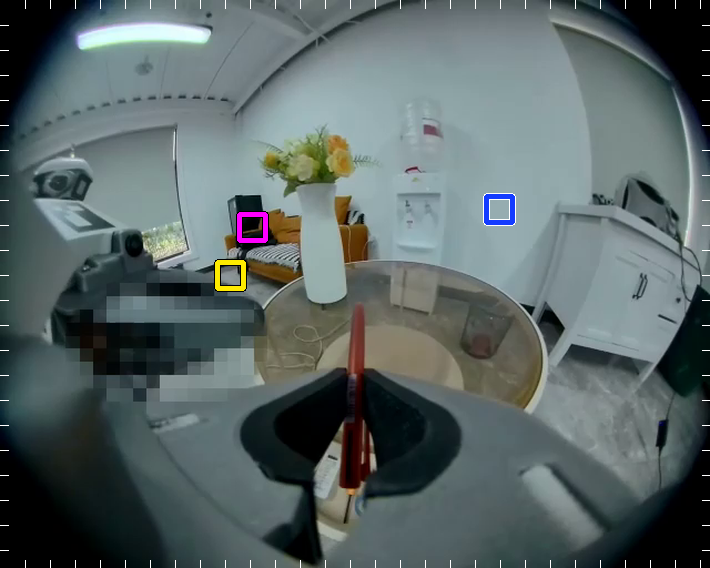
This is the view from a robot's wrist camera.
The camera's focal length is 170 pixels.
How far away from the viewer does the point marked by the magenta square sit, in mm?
around 2148 mm
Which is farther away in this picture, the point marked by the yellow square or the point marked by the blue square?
the point marked by the yellow square
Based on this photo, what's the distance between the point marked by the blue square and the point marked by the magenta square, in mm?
around 2793 mm
